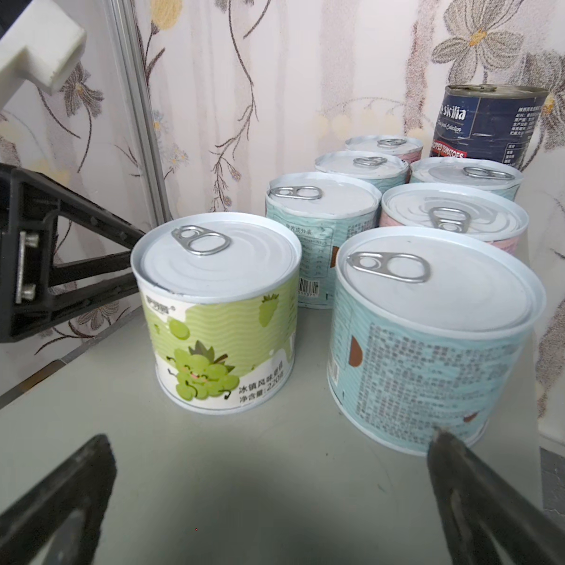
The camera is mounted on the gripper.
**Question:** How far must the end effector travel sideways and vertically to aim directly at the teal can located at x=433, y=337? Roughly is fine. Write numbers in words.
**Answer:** right: five centimetres; up: two centimetres

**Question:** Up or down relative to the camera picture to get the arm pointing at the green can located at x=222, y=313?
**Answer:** up

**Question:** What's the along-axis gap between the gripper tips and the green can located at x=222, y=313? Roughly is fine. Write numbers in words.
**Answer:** four centimetres

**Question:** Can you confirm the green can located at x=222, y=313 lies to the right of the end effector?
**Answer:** no

